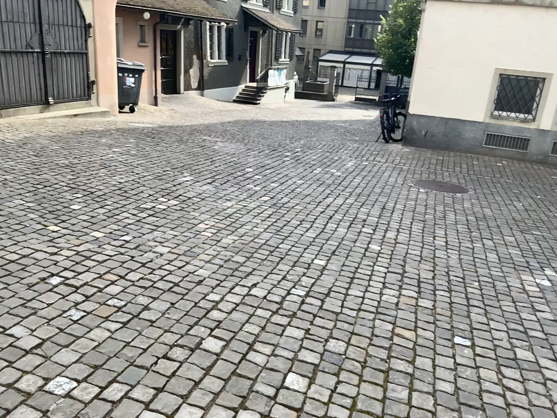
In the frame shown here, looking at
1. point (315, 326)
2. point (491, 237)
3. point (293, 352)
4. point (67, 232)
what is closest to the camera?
point (293, 352)

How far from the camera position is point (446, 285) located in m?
3.45

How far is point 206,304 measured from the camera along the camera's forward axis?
274 centimetres

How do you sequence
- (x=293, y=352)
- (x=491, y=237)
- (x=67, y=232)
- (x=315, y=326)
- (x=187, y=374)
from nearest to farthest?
(x=187, y=374)
(x=293, y=352)
(x=315, y=326)
(x=67, y=232)
(x=491, y=237)

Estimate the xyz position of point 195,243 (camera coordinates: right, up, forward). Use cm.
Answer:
(-62, -27, 367)

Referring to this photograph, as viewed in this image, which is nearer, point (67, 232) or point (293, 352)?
point (293, 352)

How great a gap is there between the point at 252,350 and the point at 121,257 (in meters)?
1.36

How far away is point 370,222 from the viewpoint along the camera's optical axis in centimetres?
476

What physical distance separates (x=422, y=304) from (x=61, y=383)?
2188mm

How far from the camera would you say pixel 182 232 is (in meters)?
3.87

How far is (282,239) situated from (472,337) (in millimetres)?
1732

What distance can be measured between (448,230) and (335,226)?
4.02 feet

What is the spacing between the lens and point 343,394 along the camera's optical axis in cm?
213

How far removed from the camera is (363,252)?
390cm

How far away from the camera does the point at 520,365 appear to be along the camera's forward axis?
8.28ft

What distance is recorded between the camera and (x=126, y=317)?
2500 mm

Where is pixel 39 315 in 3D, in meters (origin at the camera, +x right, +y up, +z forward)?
(-1.22, -0.55, 2.42)

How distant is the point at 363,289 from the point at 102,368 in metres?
1.78

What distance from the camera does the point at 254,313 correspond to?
2.71 metres

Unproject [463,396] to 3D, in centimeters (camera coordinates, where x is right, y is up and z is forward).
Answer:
(90, -89, 222)

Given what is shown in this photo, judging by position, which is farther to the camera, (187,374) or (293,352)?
(293,352)

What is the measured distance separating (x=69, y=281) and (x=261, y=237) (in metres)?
1.64
